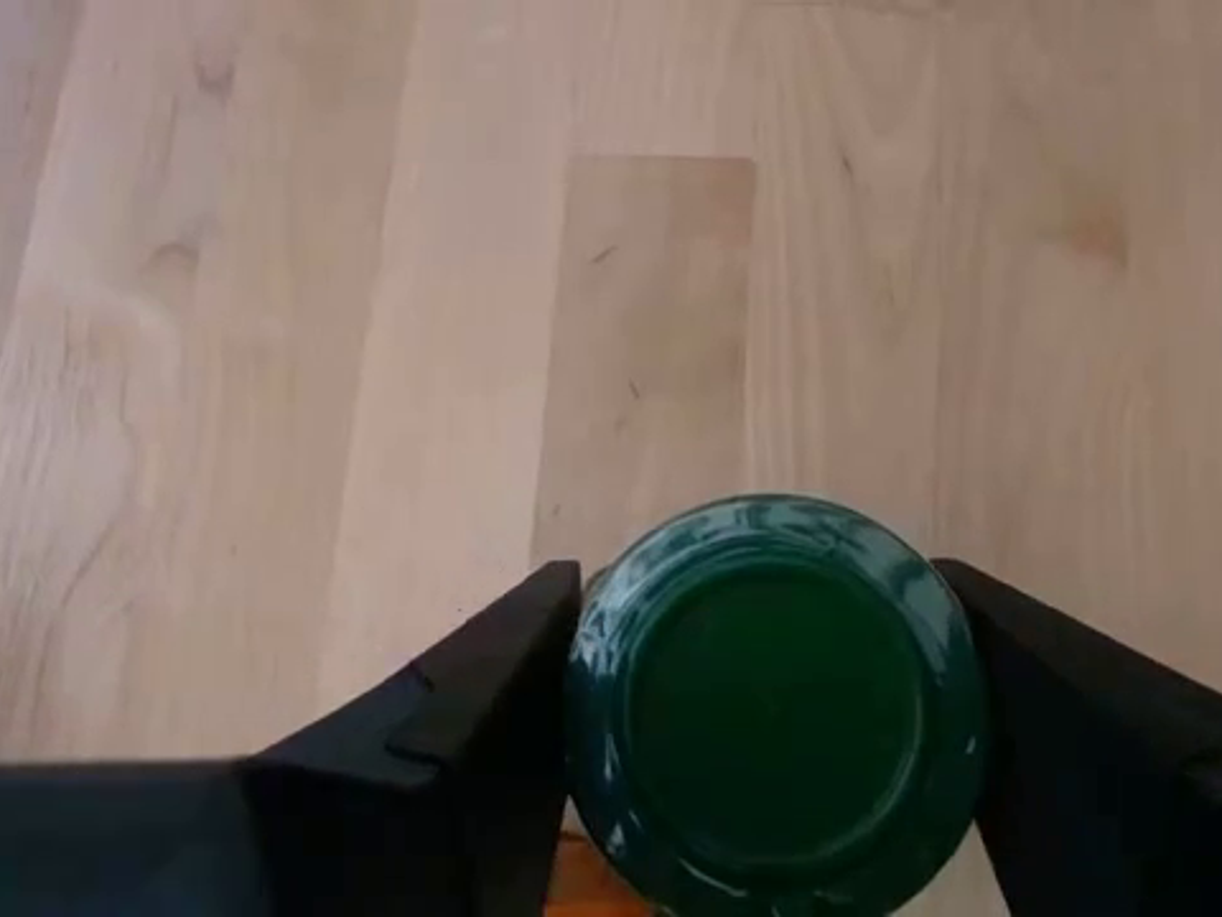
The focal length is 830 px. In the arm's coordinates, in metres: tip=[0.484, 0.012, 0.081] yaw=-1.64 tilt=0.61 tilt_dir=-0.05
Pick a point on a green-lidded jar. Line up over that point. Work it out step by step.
Green-lidded jar: at (775, 701)
Going straight down, the gripper lands at: (752, 611)
Error right in the image ~ 0.000 m
Error up in the image ~ -0.011 m
Image right, in the arm's axes = (cos(yaw), sin(yaw)) = (cos(-1.64), sin(-1.64)) = (-0.069, -0.998)
Image up, in the arm's axes = (-sin(yaw), cos(yaw)) = (0.998, -0.069)
Move = error right * image right + error up * image up = 0.000 * (-0.069, -0.998) + (-0.011) * (0.998, -0.069) = (-0.011, 0.001) m
New position = tip + move = (0.484, 0.012) + (-0.011, 0.001) = (0.473, 0.013) m
Distance to move = sqrt((-0.011)**2 + 0.001**2) = 0.011 m
Lined up already (within 0.02 m)? 0.011 < 0.02, so yes
